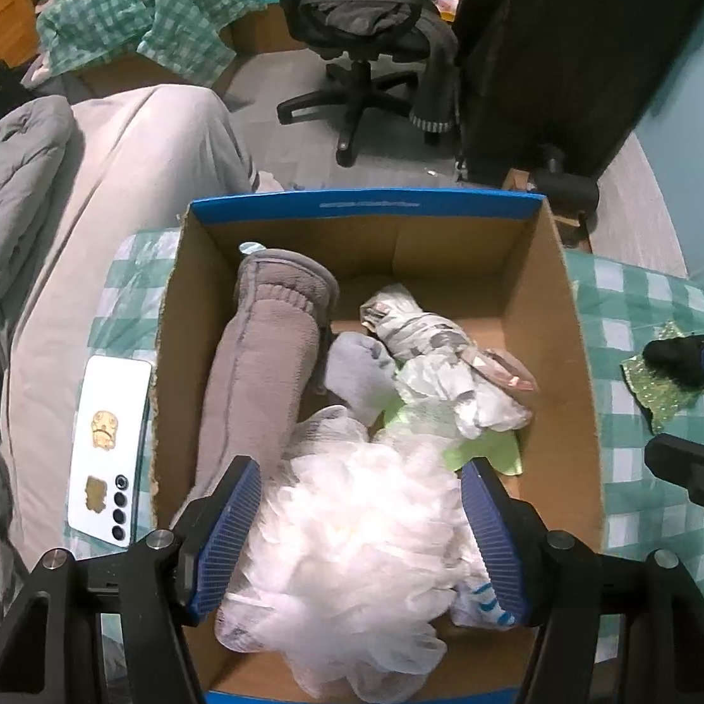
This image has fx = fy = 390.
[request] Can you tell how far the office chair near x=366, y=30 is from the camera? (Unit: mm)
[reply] 687 mm, roughly.
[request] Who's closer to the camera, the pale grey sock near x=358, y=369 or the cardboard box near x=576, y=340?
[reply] Going with the cardboard box.
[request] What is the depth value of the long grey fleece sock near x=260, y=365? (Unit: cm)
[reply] Approximately 19 cm.
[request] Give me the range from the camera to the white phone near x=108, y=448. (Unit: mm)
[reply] About 257 mm.
